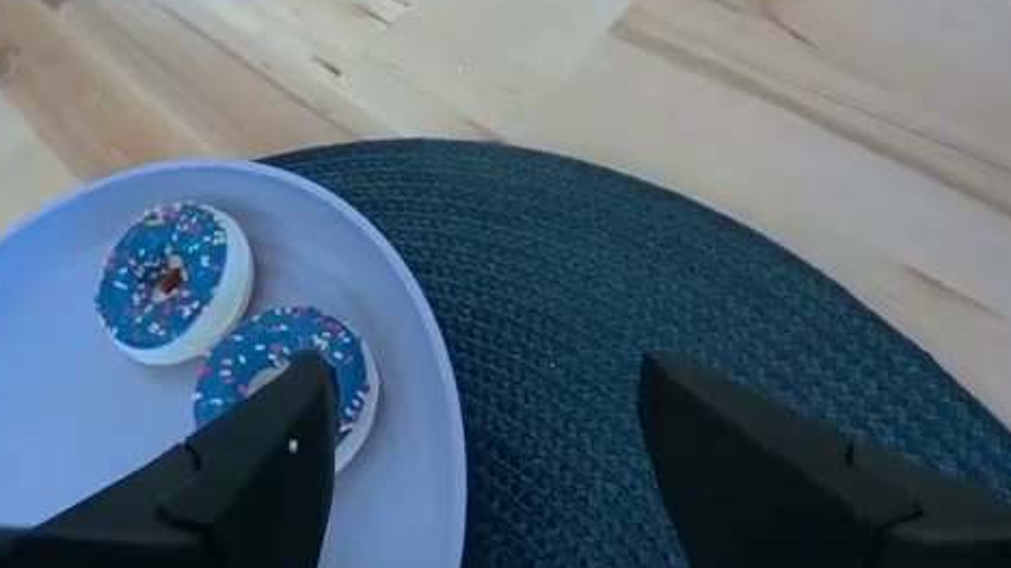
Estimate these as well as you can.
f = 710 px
Euclidean the small donut near (173, 294)–the lavender plate near (5, 413) - 0.074 metres
measured depth of the lavender plate - 0.218 metres
the small donut near (173, 294) z-depth - 0.198 metres
the small donut near (173, 294) span across - 0.047 metres
